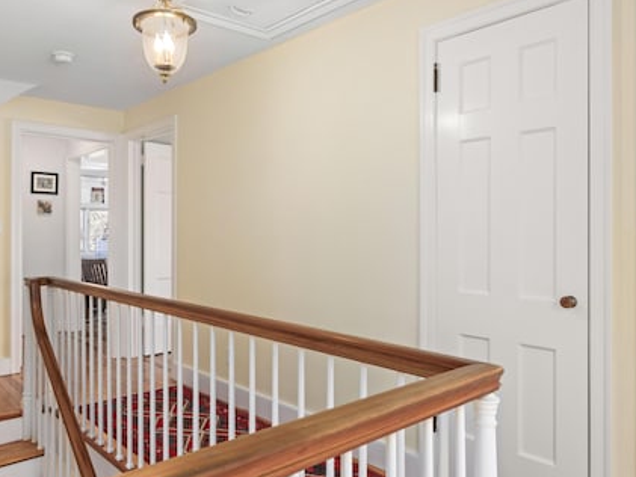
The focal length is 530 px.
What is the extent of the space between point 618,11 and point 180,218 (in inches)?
127

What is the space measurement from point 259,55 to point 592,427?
2.74 meters

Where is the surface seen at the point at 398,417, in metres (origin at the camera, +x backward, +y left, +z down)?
(-0.94, -0.14, 0.32)

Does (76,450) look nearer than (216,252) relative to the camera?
Yes

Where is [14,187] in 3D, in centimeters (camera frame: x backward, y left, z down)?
(-420, 241, -40)

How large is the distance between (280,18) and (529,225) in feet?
5.71

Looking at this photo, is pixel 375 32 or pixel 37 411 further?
pixel 37 411

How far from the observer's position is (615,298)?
1868mm

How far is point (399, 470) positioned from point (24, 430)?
307 cm

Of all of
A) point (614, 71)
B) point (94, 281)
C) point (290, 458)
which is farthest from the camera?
point (94, 281)

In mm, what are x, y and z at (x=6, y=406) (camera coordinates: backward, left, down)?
(-3376, 1995, 1079)

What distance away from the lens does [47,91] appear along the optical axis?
4.17 meters

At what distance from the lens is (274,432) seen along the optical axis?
2.68ft

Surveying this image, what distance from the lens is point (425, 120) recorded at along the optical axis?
2.45 m

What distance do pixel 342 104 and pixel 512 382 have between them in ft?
5.28

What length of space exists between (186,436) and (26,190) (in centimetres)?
410

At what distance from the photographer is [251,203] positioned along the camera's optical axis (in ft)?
11.5

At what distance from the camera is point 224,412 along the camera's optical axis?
3442 millimetres

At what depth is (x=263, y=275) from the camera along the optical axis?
11.1 ft

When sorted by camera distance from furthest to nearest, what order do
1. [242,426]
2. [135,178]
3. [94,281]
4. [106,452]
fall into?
[94,281] > [135,178] > [242,426] > [106,452]

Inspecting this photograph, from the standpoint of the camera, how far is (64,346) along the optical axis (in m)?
2.99

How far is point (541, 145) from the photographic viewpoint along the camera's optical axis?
2.07 meters

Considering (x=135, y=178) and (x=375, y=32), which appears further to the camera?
(x=135, y=178)
